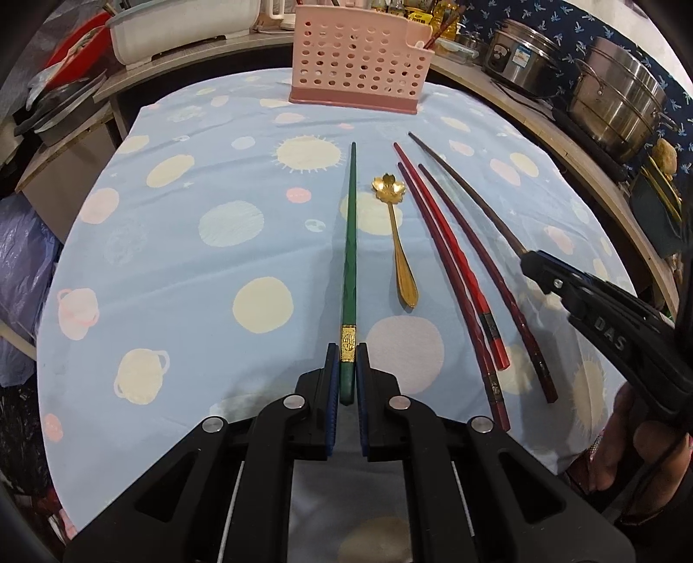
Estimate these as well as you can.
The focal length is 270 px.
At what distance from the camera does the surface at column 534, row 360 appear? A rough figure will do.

0.15 m

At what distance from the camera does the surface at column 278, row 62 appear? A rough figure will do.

0.51 m

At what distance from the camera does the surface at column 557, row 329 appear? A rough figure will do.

0.16 m

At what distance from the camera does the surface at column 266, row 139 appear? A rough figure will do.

0.24 m

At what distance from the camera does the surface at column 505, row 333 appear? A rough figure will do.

0.16 m

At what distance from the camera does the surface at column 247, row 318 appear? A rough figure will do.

0.14 m

